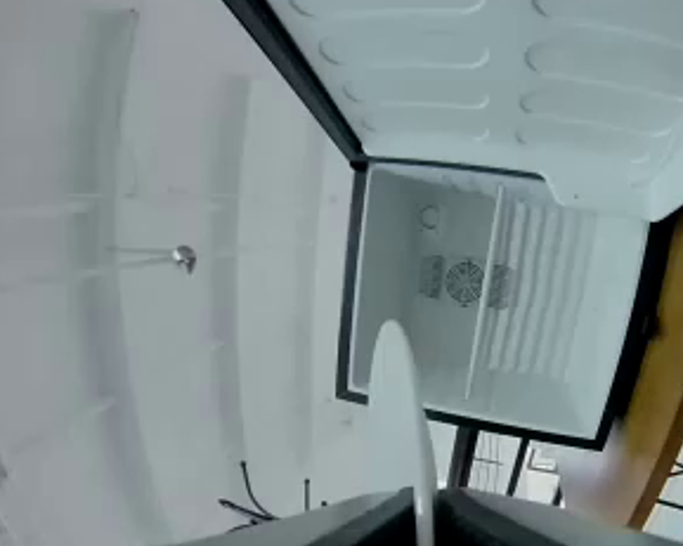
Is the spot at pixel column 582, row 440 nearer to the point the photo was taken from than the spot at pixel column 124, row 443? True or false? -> True.
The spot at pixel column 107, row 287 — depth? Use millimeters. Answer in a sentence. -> It's about 2573 mm away.
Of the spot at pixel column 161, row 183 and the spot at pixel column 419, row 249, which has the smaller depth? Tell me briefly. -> the spot at pixel column 419, row 249
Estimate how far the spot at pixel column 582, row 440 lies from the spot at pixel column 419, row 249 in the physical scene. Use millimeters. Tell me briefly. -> approx 556 mm
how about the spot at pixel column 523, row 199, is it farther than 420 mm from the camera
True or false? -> True.
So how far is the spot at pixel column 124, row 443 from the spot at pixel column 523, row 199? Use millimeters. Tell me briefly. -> 3359 mm
